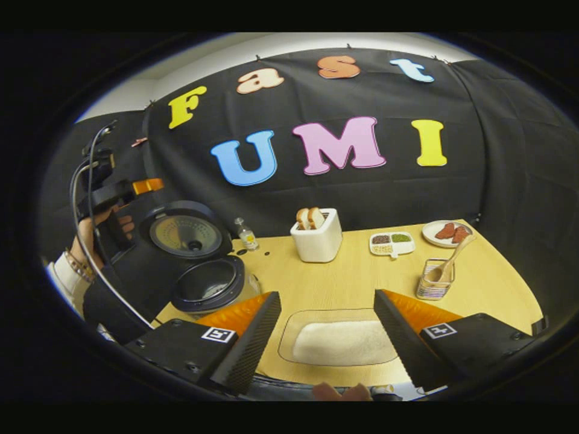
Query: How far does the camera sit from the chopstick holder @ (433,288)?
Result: 27.4 cm
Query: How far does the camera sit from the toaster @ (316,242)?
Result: 55.9 cm
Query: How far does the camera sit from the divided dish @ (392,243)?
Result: 56.5 cm
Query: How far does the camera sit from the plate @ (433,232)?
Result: 52.4 cm
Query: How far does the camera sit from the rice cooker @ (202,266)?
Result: 49.7 cm
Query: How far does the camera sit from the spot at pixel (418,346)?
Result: 4.6 cm
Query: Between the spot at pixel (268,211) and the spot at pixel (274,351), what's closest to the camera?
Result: the spot at pixel (274,351)
